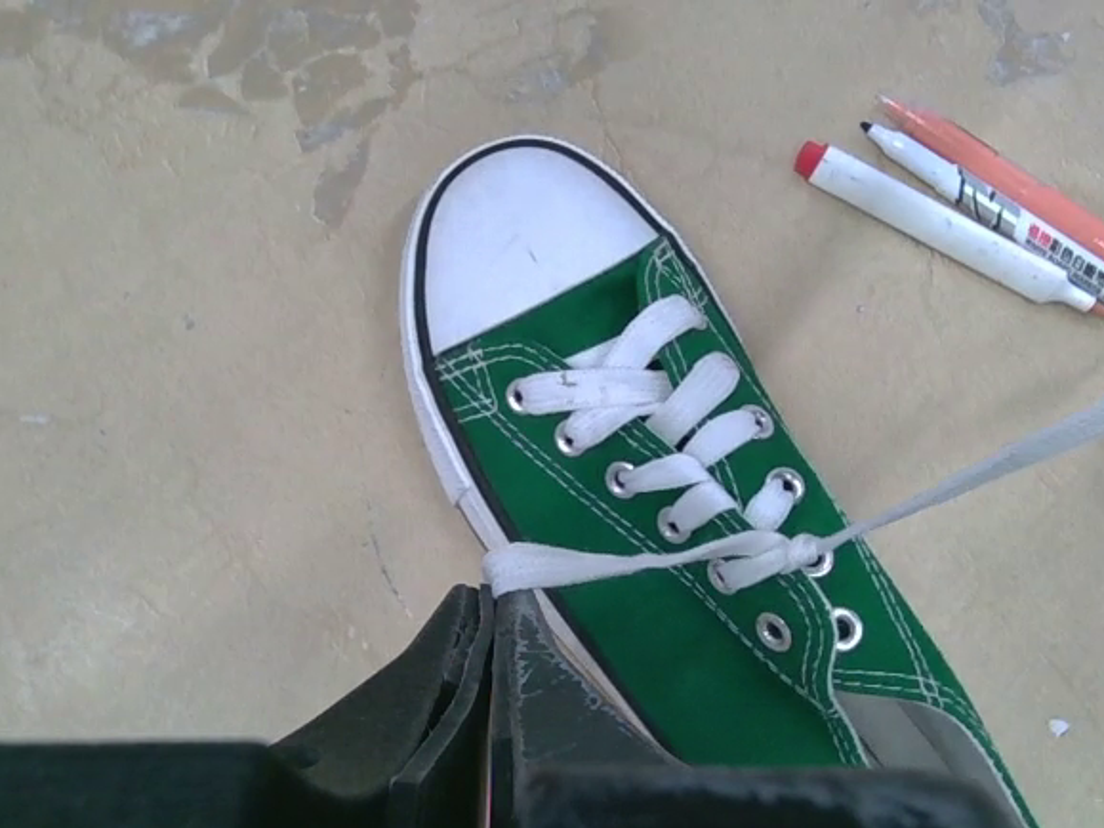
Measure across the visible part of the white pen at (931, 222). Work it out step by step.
Actual span ≈ 10.6 cm
Edge pixels: (799, 153), (1091, 307)
Span in the image = √((1091 − 799)² + (307 − 153)²) = 330 px
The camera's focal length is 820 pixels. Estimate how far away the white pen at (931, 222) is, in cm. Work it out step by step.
Depth = focal length × actual span / span in the image = 820 × 10.6 / 330 = 26.3 cm
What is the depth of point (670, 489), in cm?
19.6
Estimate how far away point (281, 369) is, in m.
0.250
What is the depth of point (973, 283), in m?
0.267
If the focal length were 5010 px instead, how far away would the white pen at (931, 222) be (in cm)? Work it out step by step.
Depth = focal length × actual span / span in the image = 5010 × 10.6 / 330 = 160.9 cm
